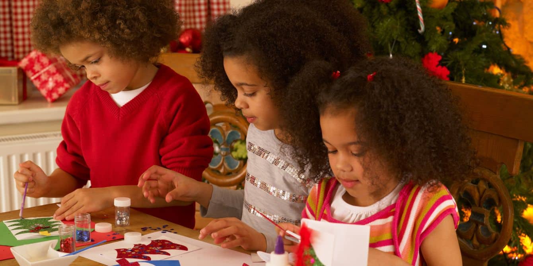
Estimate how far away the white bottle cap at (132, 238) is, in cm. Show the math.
Edges: (123, 237), (142, 237)
Actual span ≈ 2.7 cm
Span in the image = 142 - 123 = 19 px
Focal length ≈ 1420 px
Depth = focal length * actual span / span in the image = 1420 * 2.7 / 19 = 201.8 cm
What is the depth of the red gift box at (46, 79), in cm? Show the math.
Edges: (32, 50), (66, 92)
Actual span ≈ 13.2 cm
Span in the image = sqrt((66 - 32)^2 + (92 - 50)^2) = 54 px
Depth = focal length * actual span / span in the image = 1420 * 13.2 / 54 = 347.1 cm
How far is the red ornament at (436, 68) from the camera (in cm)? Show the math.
Edges: (423, 56), (449, 79)
Actual span ≈ 6.3 cm
Span in the image = sqrt((449 - 423)^2 + (79 - 56)^2) = 35 px
Depth = focal length * actual span / span in the image = 1420 * 6.3 / 35 = 255.6 cm
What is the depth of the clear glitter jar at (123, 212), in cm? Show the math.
Edges: (121, 197), (121, 227)
Actual span ≈ 4.7 cm
Span in the image = 227 - 197 = 30 px
Depth = focal length * actual span / span in the image = 1420 * 4.7 / 30 = 222.5 cm
